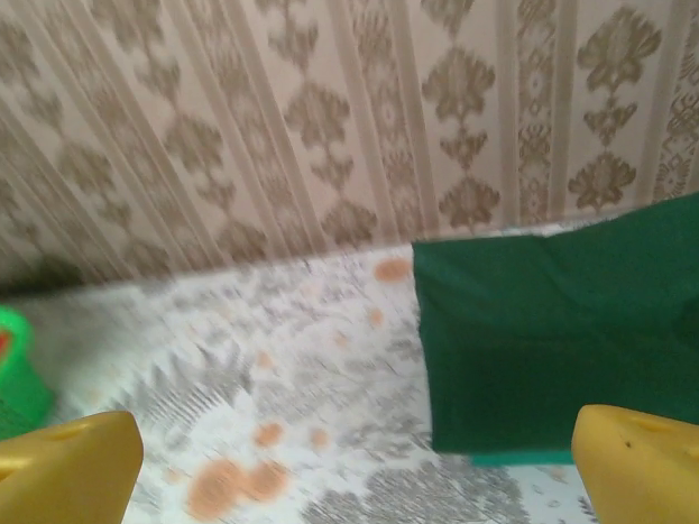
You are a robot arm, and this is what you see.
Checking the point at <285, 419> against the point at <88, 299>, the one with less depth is the point at <285, 419>.
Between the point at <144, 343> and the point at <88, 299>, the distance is 160 millimetres.
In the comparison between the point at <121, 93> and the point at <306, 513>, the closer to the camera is the point at <306, 513>.
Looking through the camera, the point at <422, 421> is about 340 millimetres away.
